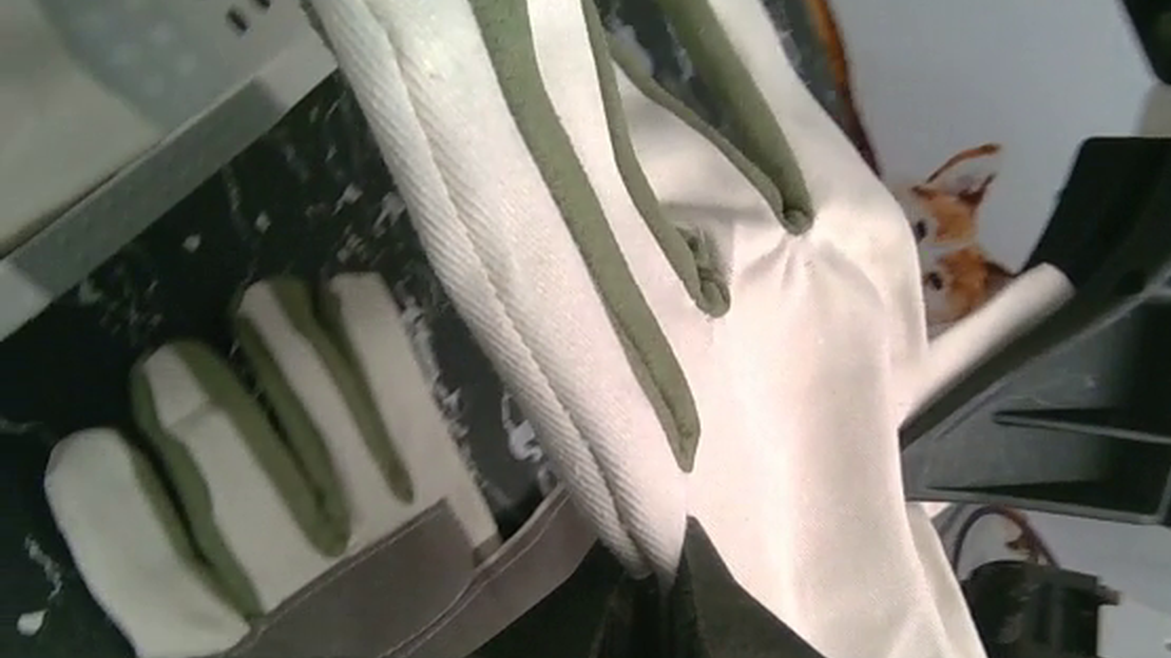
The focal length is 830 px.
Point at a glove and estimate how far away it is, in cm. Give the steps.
Pixel: (334, 534)
Opposite edges: (83, 577), (439, 416)
Apparent size = √((439 − 83)² + (577 − 416)²) = 391 px
True size ≈ 13.3 cm
Depth = focal length × true size / apparent size = 830 × 13.3 / 391 = 28.2 cm
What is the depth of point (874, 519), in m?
0.175
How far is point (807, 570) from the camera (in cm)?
17.4
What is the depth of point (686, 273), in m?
0.142
